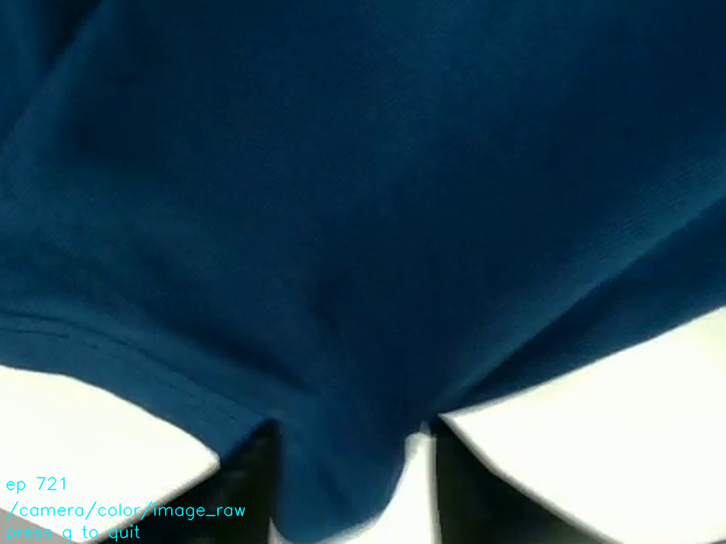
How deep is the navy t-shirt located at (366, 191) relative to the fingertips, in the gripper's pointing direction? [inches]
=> Around 0.6 inches.
